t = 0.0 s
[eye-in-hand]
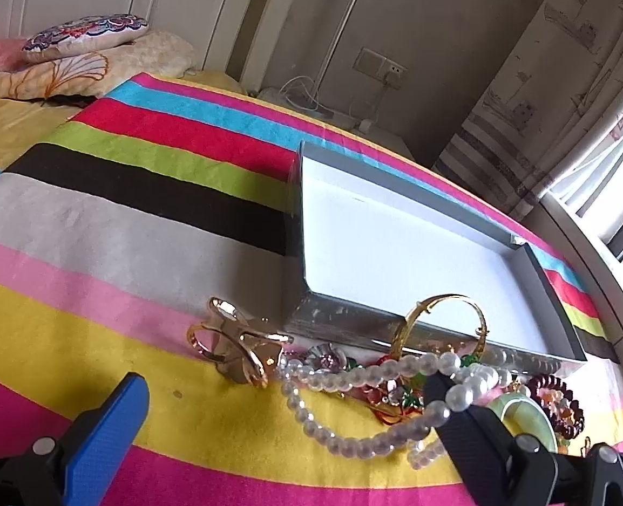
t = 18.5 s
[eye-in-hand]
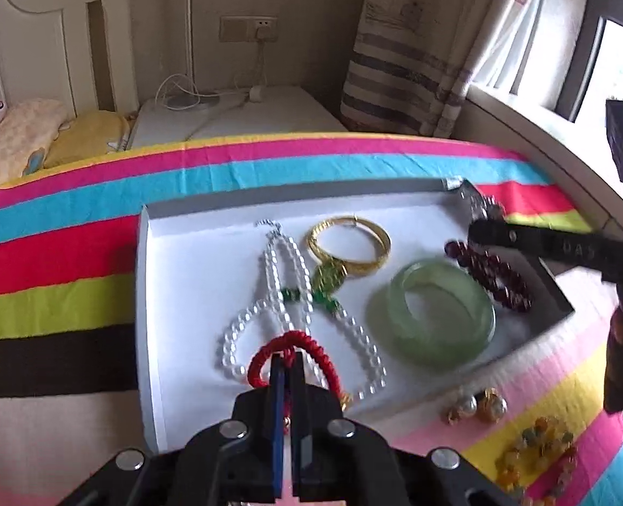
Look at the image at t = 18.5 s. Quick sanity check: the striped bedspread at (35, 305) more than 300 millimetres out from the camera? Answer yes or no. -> no
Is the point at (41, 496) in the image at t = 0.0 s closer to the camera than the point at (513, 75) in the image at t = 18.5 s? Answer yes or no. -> yes
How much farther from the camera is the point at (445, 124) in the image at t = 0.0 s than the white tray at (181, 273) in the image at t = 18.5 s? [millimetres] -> 889 millimetres
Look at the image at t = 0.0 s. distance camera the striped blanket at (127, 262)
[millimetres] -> 157 millimetres
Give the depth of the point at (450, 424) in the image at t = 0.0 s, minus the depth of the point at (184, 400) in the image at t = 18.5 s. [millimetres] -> -62 millimetres
